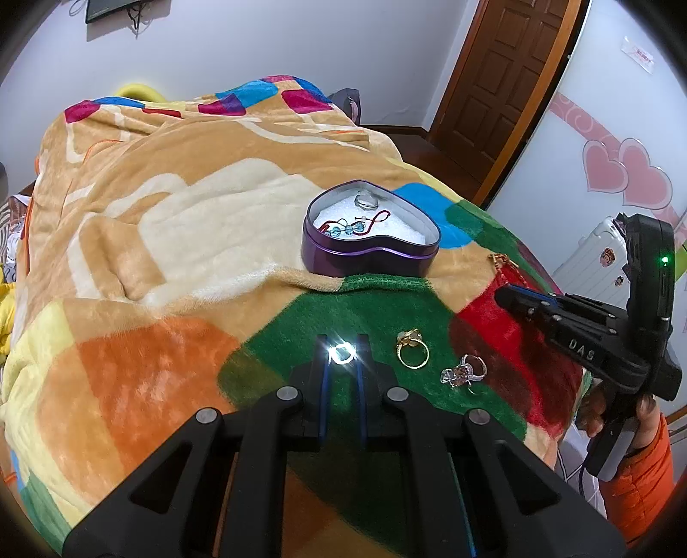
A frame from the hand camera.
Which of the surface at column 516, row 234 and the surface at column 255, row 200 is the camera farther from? the surface at column 516, row 234
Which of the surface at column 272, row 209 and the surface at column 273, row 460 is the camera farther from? the surface at column 272, row 209
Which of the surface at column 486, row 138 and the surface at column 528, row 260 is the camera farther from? the surface at column 486, row 138
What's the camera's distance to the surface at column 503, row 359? 16.1 cm
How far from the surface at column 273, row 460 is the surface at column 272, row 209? 20.8 cm
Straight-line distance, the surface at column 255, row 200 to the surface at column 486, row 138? 187.5 cm
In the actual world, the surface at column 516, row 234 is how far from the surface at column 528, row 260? 96.9 cm
